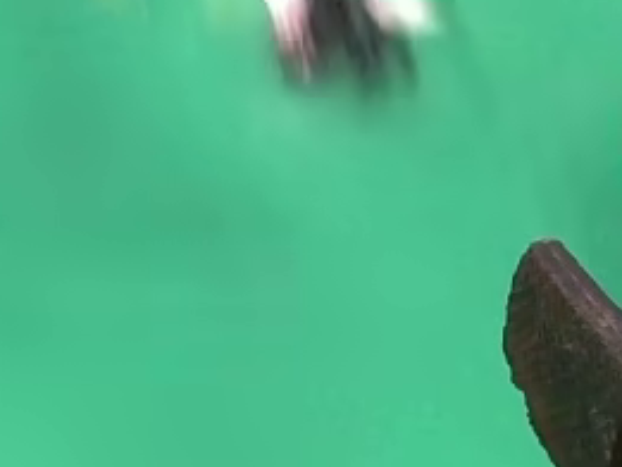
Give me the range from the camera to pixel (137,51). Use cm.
approximately 58.6 cm
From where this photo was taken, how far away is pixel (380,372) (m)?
approximately 0.485 m
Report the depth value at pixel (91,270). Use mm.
approximately 489 mm
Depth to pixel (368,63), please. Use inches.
approximately 23.9 in
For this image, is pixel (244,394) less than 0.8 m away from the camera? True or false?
true
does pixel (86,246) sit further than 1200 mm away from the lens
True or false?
false
